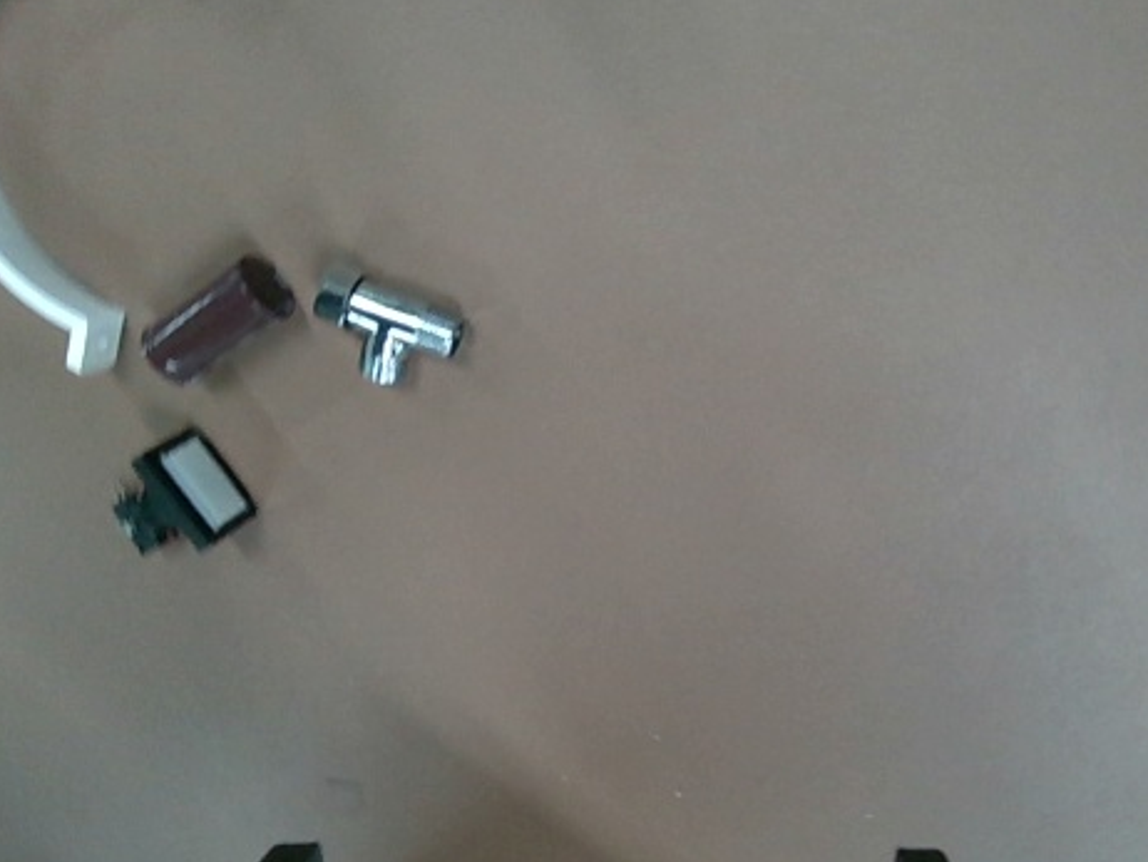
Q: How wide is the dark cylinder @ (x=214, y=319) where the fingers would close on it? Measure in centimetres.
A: 2.6 cm
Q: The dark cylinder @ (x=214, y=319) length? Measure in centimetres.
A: 6.7 cm
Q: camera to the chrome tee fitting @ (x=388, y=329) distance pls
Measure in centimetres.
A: 39.2 cm
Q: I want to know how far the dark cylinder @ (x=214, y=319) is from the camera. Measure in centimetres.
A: 39.6 cm
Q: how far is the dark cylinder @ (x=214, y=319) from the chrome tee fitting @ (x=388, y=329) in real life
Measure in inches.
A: 2.9 in
